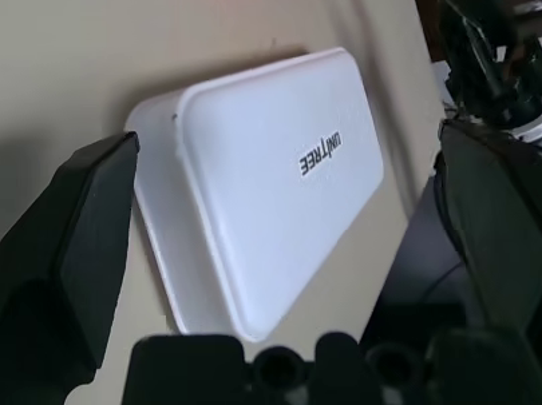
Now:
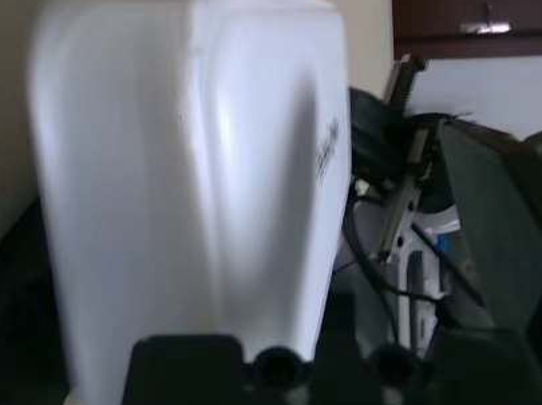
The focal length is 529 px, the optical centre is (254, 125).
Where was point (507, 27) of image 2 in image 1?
out of view
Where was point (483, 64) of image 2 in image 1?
out of view
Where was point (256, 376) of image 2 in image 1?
on the gripper
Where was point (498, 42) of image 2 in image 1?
out of view
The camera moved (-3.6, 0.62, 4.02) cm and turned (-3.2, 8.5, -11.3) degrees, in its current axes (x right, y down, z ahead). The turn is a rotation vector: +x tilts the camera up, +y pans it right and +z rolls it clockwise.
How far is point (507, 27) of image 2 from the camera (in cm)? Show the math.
Match in image 1: out of view, so can't triangulate
Estimated depth ≈ 189.2 cm
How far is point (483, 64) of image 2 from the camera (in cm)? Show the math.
Match in image 1: out of view, so can't triangulate
Estimated depth ≈ 199.1 cm
